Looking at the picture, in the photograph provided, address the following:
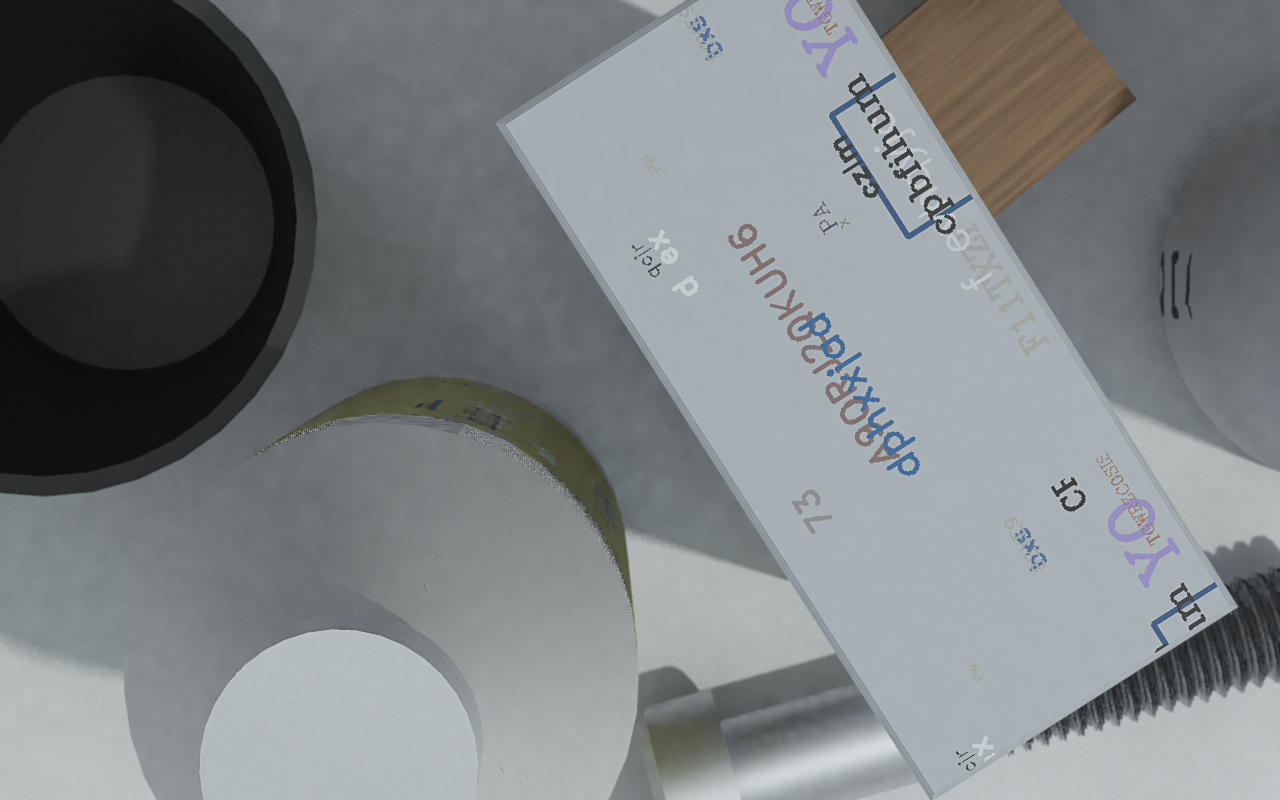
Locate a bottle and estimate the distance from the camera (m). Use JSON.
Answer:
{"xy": [393, 611], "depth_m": 0.303}

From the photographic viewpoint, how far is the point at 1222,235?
1.371 feet

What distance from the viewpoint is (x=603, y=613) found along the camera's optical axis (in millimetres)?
332

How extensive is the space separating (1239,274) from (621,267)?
0.154 meters

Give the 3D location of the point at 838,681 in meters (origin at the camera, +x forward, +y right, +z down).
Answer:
(0.469, 0.036, 0.051)

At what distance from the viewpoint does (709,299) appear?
28.3 centimetres

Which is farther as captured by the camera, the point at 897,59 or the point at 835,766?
the point at 835,766

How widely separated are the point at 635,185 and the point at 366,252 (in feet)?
0.615

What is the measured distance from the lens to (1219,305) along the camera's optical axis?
41.7cm

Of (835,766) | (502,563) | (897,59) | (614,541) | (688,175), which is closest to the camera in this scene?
(688,175)

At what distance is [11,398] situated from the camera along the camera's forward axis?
0.425 metres

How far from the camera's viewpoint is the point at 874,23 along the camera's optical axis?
462 mm

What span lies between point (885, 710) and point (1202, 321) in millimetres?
166

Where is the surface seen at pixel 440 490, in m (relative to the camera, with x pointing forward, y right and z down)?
(0.325, -0.025, 0.011)

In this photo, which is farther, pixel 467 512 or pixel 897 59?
pixel 897 59

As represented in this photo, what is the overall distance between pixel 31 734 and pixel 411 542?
7.01 inches

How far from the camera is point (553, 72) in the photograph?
461 mm

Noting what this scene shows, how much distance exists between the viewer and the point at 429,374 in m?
0.458
